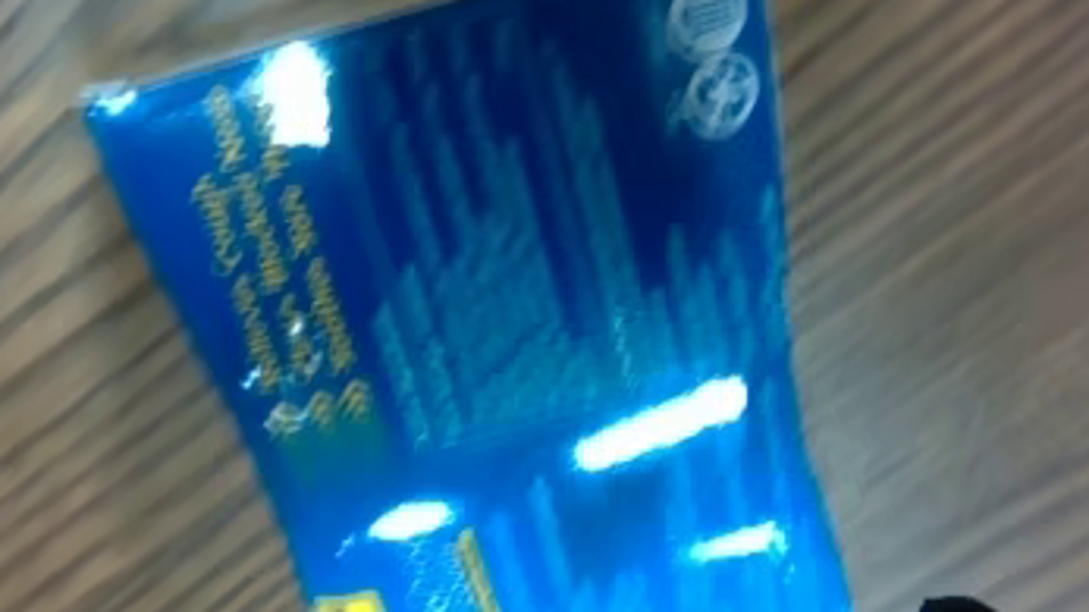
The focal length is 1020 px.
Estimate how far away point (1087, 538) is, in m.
0.185
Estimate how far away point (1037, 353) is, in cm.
17.0
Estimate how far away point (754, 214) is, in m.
0.127
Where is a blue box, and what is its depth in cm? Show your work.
Position in the image: (453, 189)
Edge pixels: (229, 406), (785, 262)
Size in the image = √((785 - 229)² + (406 - 262)²) = 574 px
Real size ≈ 7.5 cm
Distance from the camera = focal length · real size / size in the image = 1020 · 7.5 / 574 = 13.3 cm
